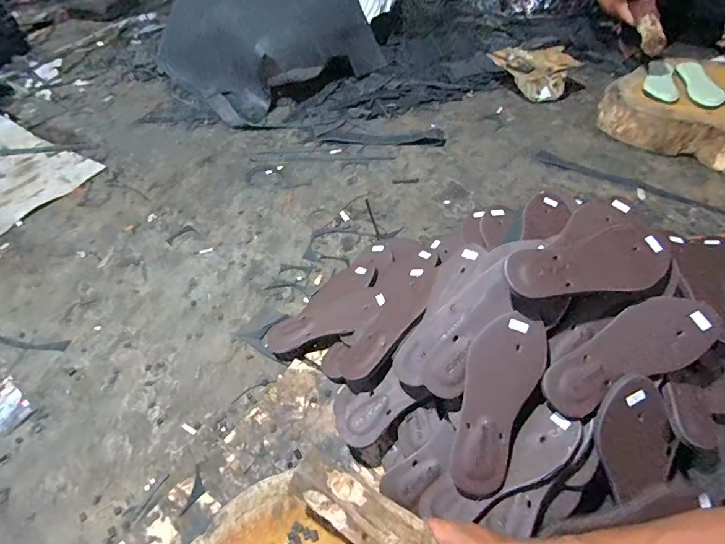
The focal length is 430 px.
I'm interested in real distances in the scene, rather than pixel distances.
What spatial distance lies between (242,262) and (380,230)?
0.326 m

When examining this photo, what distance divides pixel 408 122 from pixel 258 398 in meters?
0.925

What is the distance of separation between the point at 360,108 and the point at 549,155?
605mm

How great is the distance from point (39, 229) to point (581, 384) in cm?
127.6

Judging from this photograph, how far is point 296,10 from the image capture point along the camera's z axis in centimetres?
140.9

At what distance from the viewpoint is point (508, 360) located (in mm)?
575

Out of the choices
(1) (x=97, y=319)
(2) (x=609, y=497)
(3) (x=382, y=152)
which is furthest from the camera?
(3) (x=382, y=152)

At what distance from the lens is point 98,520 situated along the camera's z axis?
661 millimetres

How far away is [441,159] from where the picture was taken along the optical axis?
3.872ft

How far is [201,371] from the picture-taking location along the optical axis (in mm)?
832

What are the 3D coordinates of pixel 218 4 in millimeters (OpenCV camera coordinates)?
(-484, -904, 1524)

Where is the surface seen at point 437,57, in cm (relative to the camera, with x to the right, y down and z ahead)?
(26.1, -73.4, 150.3)

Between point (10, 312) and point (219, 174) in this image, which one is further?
point (219, 174)

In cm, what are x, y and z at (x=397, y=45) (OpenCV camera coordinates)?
(12.6, -79.1, 154.4)

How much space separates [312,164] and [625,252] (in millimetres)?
877

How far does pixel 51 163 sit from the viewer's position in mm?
1339

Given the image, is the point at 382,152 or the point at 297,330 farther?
the point at 382,152

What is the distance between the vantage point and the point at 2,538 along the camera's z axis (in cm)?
64.4

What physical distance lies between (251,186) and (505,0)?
4.210ft

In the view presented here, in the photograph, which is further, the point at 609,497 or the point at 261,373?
the point at 261,373

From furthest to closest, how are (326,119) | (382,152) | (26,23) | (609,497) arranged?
(26,23) → (326,119) → (382,152) → (609,497)

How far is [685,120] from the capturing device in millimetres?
1056

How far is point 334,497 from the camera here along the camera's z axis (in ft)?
1.668
